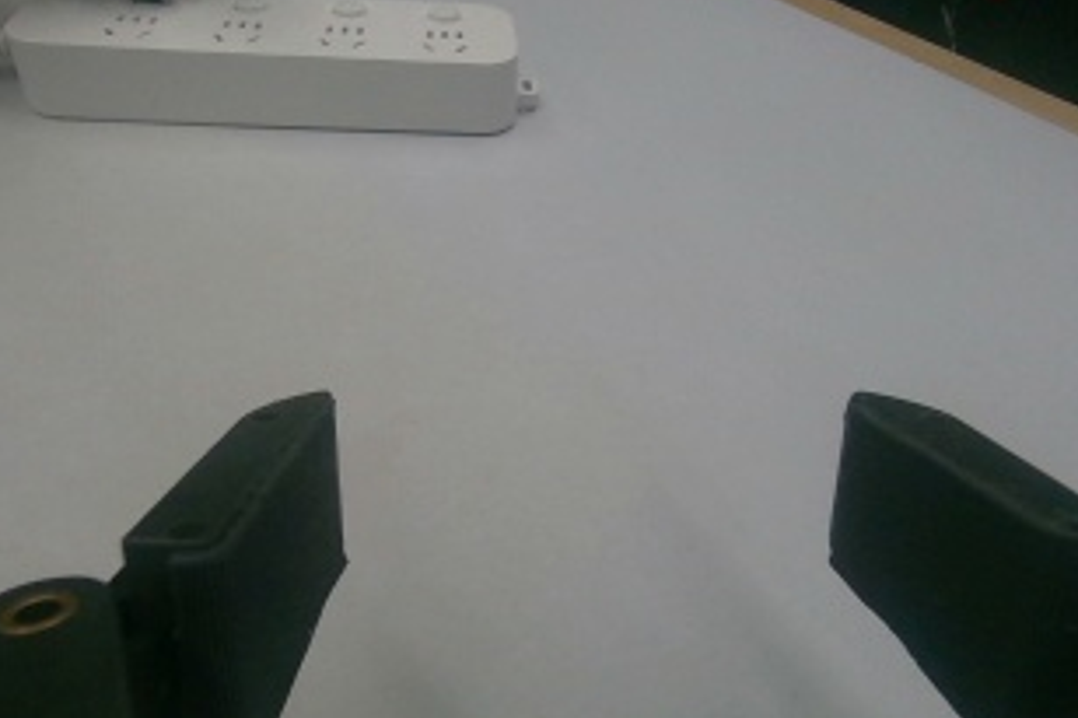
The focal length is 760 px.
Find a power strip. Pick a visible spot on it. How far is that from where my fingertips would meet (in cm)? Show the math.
Where the fingertips would meet: at (563, 436), depth ≈ 11.2 cm
Power strip: at (208, 57), depth ≈ 29.5 cm
Ahead = object depth - fingertip depth = 29.5 - 11.2 = 18.3 cm
Right of the fingertips ≈ -12.4 cm
Down from the fingertips ≈ -13.7 cm
Distance = sqrt(ahead^2 + right^2 + down^2) = sqrt(18.3^2 + (-12.4)^2 + (-13.7)^2) = 26.0 cm
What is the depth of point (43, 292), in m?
0.232
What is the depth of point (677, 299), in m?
0.260
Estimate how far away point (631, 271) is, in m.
0.268
